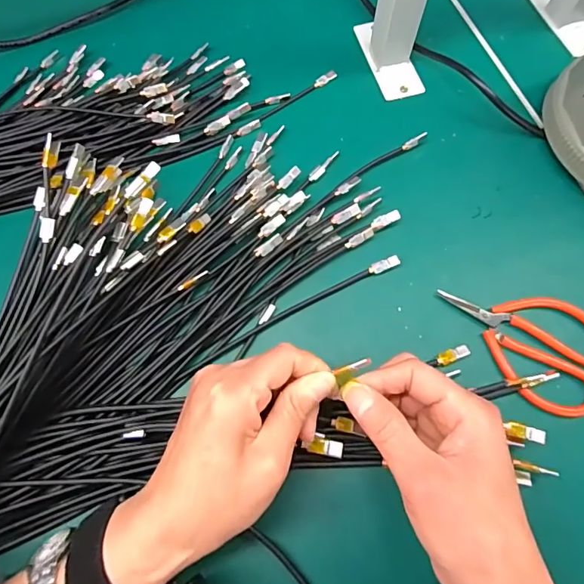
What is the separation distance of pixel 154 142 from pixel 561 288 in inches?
13.95

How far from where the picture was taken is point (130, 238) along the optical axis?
313 millimetres

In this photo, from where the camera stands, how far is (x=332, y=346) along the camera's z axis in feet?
1.15

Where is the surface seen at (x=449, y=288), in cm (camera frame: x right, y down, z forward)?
(11.9, -0.6, 35.7)

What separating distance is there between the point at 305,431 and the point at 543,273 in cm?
23.0

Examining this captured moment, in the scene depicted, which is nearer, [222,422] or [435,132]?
[222,422]

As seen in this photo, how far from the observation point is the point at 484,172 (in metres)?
0.38

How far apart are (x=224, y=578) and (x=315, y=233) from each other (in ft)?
0.77

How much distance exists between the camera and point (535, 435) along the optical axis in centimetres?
30.6

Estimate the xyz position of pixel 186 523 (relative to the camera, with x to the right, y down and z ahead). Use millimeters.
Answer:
(-50, 104, 237)

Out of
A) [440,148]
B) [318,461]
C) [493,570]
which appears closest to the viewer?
[493,570]

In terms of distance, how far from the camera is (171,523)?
239mm

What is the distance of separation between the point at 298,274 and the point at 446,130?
187 mm

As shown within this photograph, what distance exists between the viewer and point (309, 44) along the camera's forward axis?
0.42 metres

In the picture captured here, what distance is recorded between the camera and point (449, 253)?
1.190 feet

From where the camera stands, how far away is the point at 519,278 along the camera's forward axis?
36.6 centimetres

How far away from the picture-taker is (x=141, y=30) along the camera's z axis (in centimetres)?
43.1

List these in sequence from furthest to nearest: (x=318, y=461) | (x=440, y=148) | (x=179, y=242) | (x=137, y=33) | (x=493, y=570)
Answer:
1. (x=137, y=33)
2. (x=440, y=148)
3. (x=179, y=242)
4. (x=318, y=461)
5. (x=493, y=570)

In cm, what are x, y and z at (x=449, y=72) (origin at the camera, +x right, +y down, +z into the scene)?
(14.8, -20.7, 40.4)

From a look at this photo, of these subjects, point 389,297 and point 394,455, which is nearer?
point 394,455

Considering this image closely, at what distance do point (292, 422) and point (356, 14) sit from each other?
0.40 metres

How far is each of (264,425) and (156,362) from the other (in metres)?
0.12

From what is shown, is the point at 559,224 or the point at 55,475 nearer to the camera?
the point at 55,475
